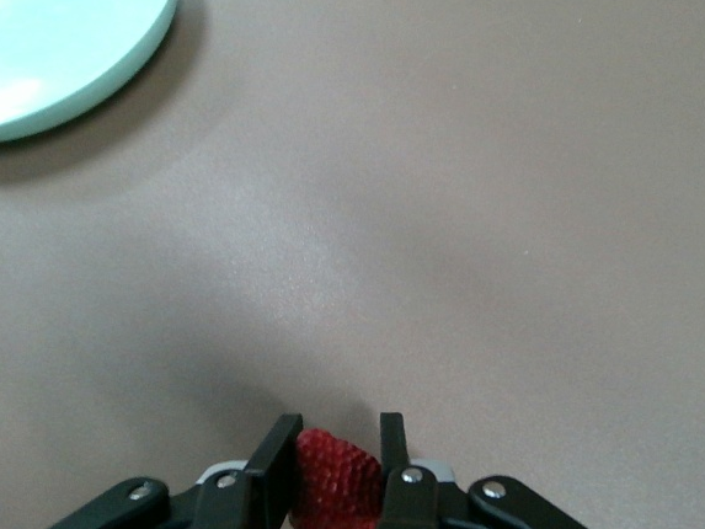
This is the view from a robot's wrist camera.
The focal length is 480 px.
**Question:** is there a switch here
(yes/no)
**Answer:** No.

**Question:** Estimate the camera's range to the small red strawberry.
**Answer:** About 4.9 inches.

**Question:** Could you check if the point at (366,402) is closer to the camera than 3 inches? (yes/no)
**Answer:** No.

